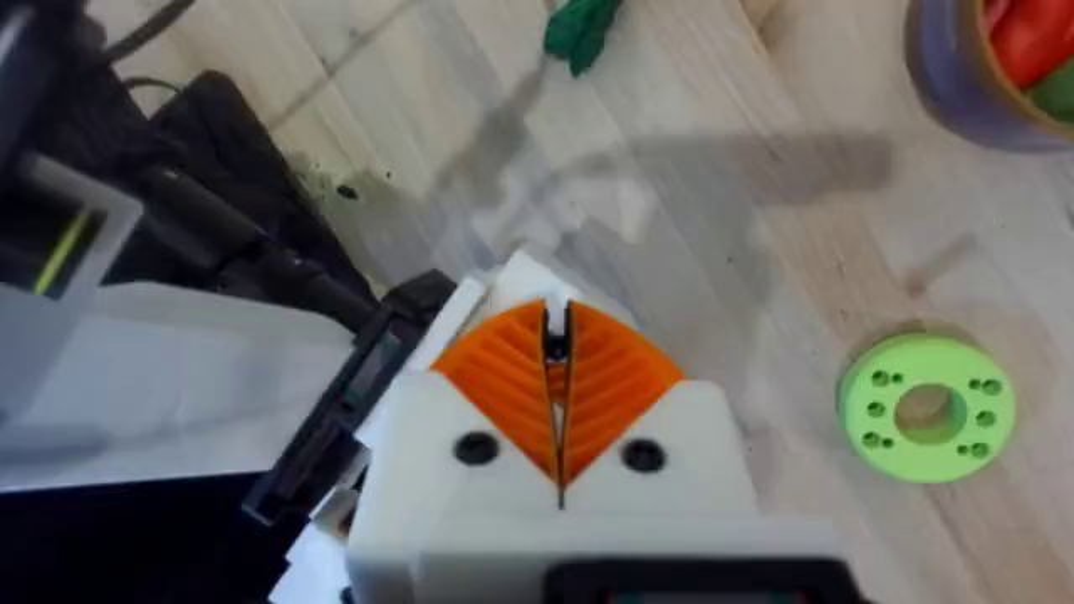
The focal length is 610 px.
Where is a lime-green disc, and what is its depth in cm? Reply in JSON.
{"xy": [933, 452], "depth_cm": 35.3}
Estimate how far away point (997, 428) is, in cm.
34.5
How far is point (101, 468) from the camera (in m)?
0.158
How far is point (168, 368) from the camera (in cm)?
15.7
